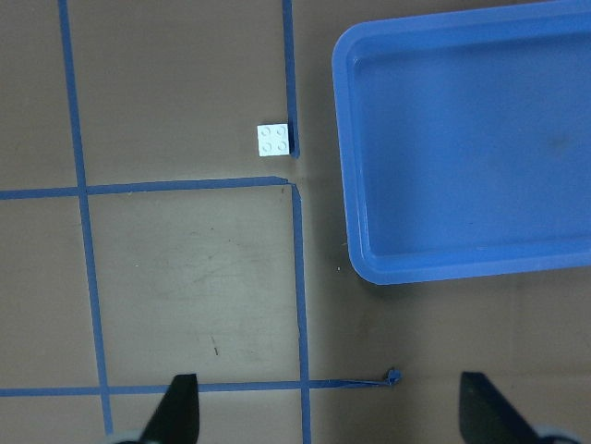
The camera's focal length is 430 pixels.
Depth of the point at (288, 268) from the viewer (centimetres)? 48.7 centimetres
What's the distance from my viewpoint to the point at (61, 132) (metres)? 0.475 metres
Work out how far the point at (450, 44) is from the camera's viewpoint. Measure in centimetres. 44.6 centimetres
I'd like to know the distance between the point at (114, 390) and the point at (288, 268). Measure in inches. 10.2 inches
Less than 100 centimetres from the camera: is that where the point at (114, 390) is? yes
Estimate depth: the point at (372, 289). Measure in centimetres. 48.7 centimetres
